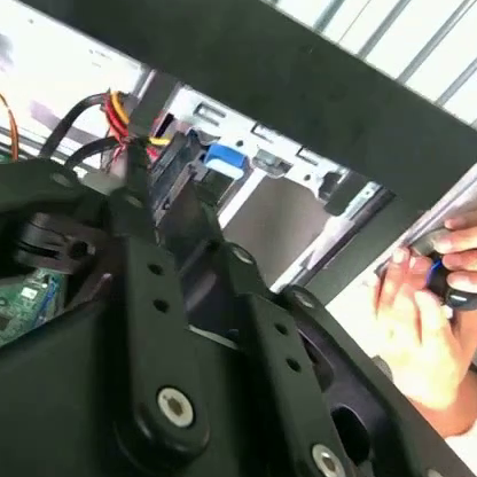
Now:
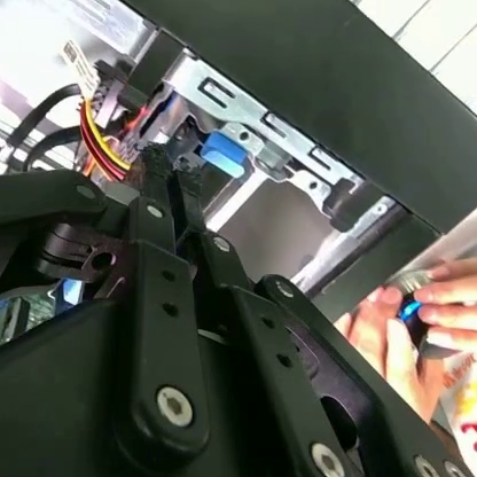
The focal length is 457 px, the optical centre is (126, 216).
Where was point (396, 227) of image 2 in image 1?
[383, 207]
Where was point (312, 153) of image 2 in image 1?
[299, 153]
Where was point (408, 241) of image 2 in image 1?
[396, 219]
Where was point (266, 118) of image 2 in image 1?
[255, 130]
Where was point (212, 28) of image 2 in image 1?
[198, 65]
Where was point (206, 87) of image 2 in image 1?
[201, 111]
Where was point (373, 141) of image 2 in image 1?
[351, 139]
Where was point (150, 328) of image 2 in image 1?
on the gripper
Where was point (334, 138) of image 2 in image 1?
[315, 140]
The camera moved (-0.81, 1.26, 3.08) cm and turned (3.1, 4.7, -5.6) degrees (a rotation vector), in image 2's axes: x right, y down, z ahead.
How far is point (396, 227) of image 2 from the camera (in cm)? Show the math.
Same point in image 1: (383, 207)
Lens distortion: small
Corrected for the turn = (383, 207) rotated by (-3.1, -4.7, 5.6) degrees = (335, 254)
Disparity in x = 335 - 396 = -61 px
Pixels from centre = 335 - 126 = 209 px
Depth = (focal length × move right - pixels from centre × move ahead) / disparity = (457 × (-0.81) - 209 × 3.08) / (-61) = (-370.17 - 643.72) / (-61) = -1013.89 / (-61) = 16.6 cm
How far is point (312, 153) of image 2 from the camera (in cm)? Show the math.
Same point in image 1: (299, 153)
Lens distortion: small
Corrected for the turn = (299, 153) rotated by (-3.1, -4.7, 5.6) degrees = (261, 194)
Disparity in x = 261 - 312 = -51 px
Pixels from centre = 261 - 126 = 135 px
Depth = (focal length × move right - pixels from centre × move ahead) / disparity = (457 × (-0.81) - 135 × 3.08) / (-51) = (-370.17 - 415.8) / (-51) = -785.97 / (-51) = 15.4 cm
